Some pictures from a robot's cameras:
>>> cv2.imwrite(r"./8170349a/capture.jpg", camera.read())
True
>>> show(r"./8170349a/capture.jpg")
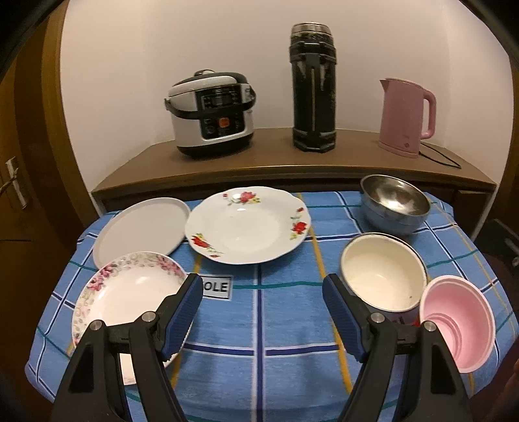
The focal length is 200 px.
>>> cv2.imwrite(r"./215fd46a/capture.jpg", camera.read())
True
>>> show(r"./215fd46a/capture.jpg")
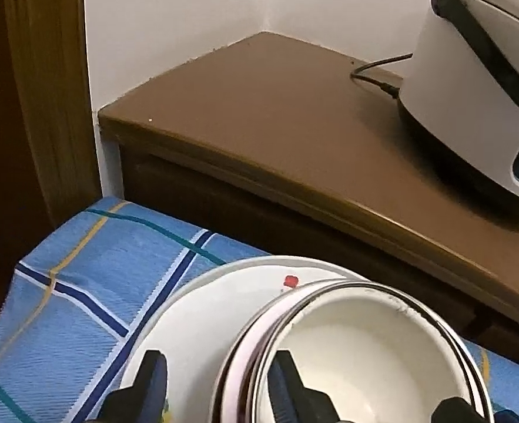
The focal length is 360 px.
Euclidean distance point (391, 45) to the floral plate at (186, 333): 55.3 cm.
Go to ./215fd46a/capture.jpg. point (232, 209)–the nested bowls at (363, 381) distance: 18.1 cm.
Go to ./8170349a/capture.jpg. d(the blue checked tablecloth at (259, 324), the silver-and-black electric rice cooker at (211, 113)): 40.2 cm.
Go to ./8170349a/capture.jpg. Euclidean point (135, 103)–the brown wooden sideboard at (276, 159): 60.6 cm.
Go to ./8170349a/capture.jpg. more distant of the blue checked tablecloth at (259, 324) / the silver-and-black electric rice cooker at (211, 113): The silver-and-black electric rice cooker.
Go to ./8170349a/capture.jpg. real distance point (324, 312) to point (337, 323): 11.5 cm.
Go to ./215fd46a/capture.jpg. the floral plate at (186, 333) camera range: 16.3 cm.
